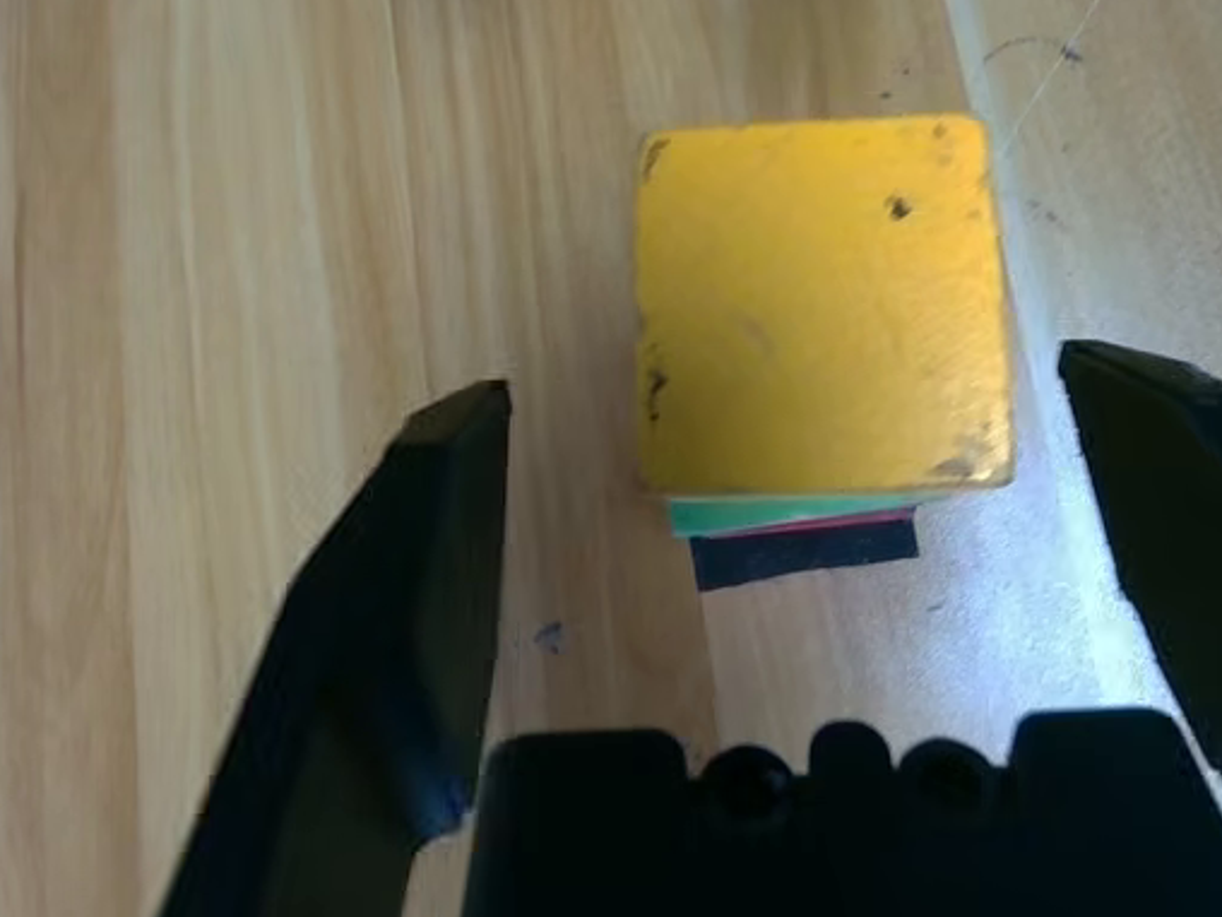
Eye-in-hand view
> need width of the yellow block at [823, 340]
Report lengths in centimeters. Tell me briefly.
Edge to edge, the yellow block at [823, 340] spans 4.3cm.
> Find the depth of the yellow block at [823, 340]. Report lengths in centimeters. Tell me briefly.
Relative to the camera, the yellow block at [823, 340] sits at a depth of 11.3cm.
